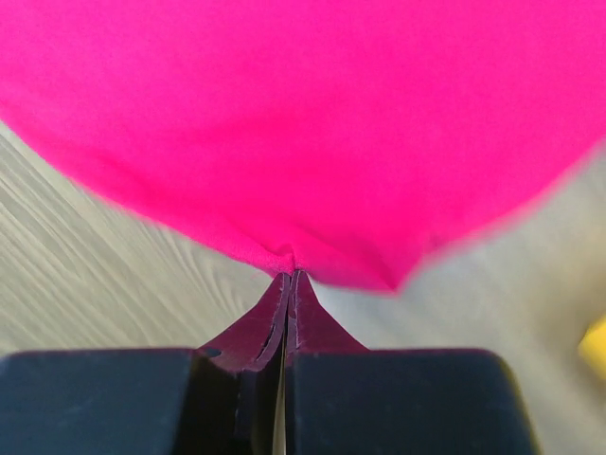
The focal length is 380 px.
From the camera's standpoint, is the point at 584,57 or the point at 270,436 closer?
the point at 270,436

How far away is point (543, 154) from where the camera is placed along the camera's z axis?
0.650 feet

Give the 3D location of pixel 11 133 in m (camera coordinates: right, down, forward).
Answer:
(-0.181, -0.060, 0.228)

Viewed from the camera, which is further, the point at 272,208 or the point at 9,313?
the point at 9,313

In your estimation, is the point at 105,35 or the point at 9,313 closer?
the point at 105,35

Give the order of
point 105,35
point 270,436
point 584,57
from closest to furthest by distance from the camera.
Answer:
point 270,436 → point 584,57 → point 105,35

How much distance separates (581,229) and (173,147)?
0.772 feet

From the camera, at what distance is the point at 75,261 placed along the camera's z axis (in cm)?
24.5

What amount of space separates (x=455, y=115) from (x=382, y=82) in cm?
4.3

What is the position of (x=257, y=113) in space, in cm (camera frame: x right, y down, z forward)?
(-2.6, -6.4, 20.5)

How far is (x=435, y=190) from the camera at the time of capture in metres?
0.207

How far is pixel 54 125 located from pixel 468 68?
236mm

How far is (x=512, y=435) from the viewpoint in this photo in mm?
29

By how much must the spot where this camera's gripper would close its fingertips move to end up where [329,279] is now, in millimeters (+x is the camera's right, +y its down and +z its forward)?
(20, 10, 78)

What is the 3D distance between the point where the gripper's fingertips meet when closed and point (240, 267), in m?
0.092

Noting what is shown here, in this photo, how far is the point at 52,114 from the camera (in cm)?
21.9

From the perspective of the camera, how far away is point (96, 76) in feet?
0.692

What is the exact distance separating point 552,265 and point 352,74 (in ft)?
0.513

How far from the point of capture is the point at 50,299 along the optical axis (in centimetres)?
25.4

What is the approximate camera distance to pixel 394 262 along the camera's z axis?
0.720 ft

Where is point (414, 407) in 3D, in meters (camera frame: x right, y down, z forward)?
(0.009, 0.015, 0.031)

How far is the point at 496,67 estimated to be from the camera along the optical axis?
0.190 metres

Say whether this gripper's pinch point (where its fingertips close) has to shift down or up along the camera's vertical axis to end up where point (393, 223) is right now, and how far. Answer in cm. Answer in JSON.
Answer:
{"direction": "up", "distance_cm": 2.3}

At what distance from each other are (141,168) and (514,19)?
0.215 meters

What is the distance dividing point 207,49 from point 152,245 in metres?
0.121

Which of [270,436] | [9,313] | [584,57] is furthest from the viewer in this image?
[9,313]

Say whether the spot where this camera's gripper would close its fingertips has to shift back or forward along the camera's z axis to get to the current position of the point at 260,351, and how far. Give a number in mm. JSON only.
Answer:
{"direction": "back", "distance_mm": 75}
